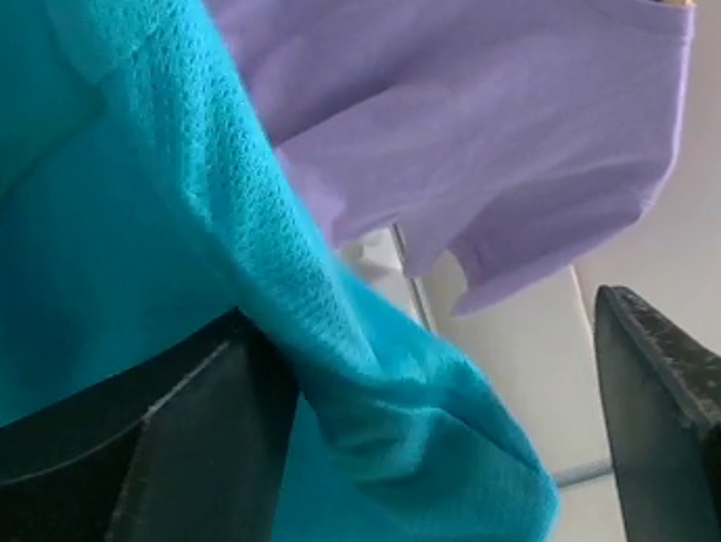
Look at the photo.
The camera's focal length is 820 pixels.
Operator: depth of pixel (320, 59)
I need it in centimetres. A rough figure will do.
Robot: 65 centimetres
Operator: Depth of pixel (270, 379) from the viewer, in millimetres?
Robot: 129 millimetres
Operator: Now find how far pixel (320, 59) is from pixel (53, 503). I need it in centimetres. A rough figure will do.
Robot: 61 centimetres
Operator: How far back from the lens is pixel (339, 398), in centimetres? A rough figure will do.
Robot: 13 centimetres
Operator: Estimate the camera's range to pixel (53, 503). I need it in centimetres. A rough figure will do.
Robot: 7 centimetres
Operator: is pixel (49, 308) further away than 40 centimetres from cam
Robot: no
